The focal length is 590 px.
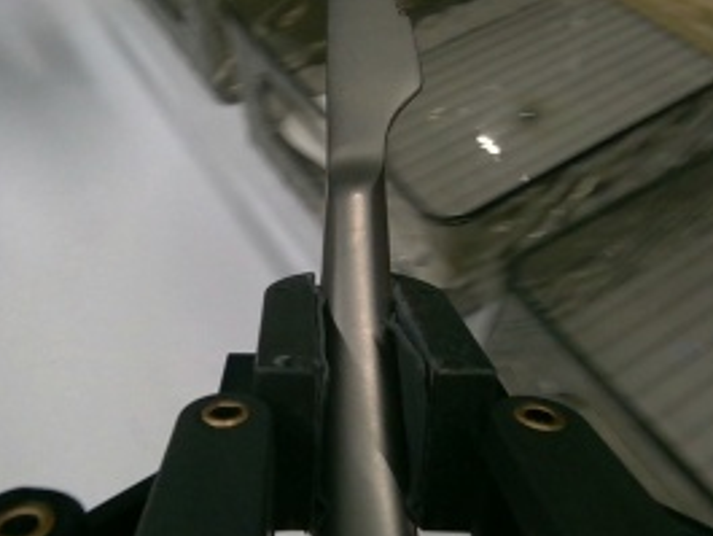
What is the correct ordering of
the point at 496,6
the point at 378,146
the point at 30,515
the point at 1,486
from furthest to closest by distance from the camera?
the point at 496,6, the point at 1,486, the point at 378,146, the point at 30,515

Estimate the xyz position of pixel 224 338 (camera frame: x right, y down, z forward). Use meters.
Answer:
(-0.055, 0.029, 0.238)

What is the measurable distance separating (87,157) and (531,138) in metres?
0.230

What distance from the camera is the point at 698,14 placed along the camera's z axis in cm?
34.6

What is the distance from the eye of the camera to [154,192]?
0.931 feet

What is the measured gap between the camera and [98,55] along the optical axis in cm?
34.7

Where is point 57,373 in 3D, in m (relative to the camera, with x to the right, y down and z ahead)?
(-0.123, 0.043, 0.228)

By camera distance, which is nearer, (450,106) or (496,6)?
(450,106)

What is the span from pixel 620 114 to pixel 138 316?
10.13 inches

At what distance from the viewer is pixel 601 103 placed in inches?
12.60

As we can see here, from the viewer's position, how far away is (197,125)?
31.1 centimetres

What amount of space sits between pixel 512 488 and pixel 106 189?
27.2cm

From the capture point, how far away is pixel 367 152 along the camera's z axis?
139 millimetres

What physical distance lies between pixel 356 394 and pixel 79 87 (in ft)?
1.046

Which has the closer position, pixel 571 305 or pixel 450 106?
pixel 571 305

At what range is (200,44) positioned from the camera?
0.974ft

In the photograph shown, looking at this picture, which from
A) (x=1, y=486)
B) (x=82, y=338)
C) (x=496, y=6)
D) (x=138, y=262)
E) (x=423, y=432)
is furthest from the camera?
(x=496, y=6)

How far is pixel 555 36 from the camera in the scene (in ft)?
1.159

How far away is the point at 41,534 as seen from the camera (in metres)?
0.051

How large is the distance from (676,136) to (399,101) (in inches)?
4.65

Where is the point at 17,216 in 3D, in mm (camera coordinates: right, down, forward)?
(-169, -26, 274)

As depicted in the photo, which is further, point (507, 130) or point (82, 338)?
point (507, 130)
